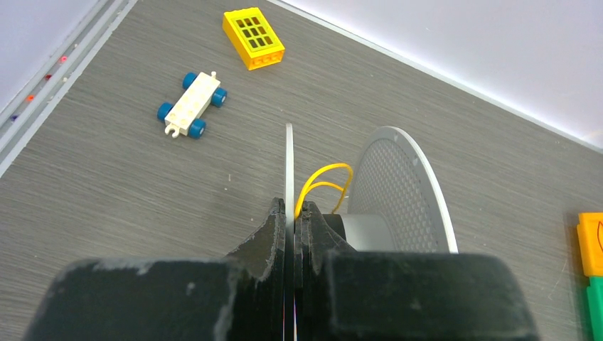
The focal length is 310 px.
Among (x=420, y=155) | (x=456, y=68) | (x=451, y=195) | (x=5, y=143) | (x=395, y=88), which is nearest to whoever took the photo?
(x=420, y=155)

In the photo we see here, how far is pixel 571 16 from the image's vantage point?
20.29 inches

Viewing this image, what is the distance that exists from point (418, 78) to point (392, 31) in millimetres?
108

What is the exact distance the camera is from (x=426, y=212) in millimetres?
138

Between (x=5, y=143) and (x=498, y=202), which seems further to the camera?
(x=498, y=202)

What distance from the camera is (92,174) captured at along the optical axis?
0.382m

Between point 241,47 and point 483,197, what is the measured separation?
1.649 feet

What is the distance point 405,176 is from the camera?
0.525 ft

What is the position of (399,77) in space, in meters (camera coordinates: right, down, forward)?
(0.196, -0.187, 0.613)

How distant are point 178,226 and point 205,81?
209 millimetres

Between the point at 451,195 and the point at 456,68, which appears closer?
the point at 451,195

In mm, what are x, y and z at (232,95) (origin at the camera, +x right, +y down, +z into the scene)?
(-108, -119, 484)

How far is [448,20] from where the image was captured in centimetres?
57.0

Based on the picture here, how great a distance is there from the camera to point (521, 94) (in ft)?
2.198

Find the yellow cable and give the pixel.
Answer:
(323, 177)

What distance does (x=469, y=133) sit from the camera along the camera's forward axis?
2.012 ft

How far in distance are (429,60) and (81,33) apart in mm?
641

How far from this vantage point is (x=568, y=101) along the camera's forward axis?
25.92 inches
